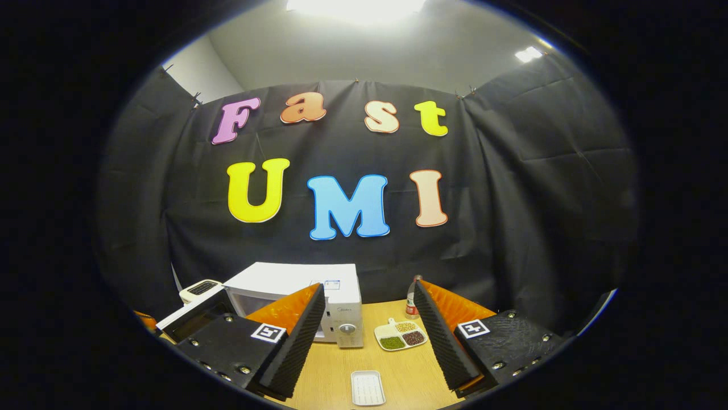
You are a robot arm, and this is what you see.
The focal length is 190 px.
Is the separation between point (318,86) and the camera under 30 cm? Nope.
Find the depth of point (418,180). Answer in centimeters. About 82 cm from the camera.
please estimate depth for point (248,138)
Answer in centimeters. It's about 66 cm away.
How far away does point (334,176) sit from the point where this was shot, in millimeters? 753 mm.
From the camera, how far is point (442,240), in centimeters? 82 cm, roughly.
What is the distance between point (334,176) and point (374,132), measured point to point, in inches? roughly 12 in
